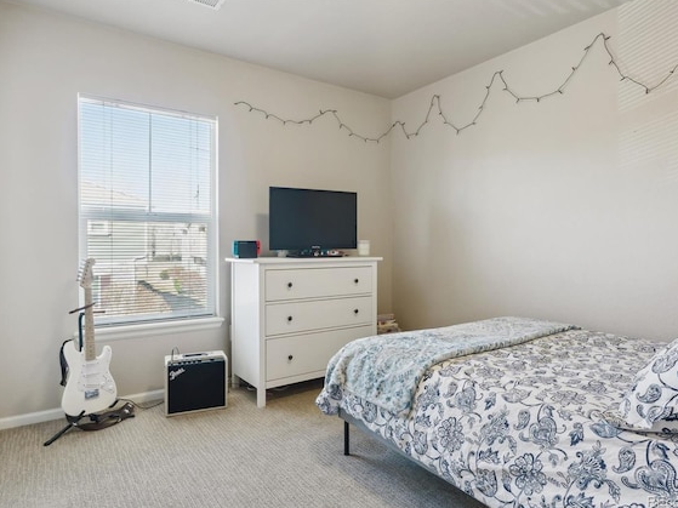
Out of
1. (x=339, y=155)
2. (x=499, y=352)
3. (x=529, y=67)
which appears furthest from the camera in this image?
(x=339, y=155)

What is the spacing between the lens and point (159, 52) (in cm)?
304

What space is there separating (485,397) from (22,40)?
10.4 ft

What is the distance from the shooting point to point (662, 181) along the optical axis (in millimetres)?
2460

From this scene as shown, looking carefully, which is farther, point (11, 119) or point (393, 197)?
point (393, 197)

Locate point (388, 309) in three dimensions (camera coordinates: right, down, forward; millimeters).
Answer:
(484, 544, 4272)

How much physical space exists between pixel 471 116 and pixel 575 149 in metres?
0.92

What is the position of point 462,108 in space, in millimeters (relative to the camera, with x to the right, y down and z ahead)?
(1011, -1190, 3585)

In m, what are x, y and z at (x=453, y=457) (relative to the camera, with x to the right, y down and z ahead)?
(0.40, 0.72, 1.56)

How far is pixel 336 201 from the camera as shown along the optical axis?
3.57 meters

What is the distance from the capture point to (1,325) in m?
2.56

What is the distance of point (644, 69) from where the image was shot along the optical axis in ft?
8.33

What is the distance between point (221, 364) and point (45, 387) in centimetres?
105

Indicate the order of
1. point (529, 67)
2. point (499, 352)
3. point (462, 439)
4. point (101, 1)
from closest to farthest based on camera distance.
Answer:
point (462, 439), point (499, 352), point (101, 1), point (529, 67)

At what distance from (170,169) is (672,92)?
3.17 meters

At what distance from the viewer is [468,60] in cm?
337

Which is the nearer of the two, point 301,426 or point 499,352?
point 499,352

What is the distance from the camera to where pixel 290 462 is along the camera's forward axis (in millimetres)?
2172

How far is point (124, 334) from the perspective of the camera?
9.56 ft

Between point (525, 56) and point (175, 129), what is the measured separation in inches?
101

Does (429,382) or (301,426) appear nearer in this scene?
(429,382)

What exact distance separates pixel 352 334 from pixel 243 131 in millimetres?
1782

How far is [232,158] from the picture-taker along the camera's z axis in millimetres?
3367
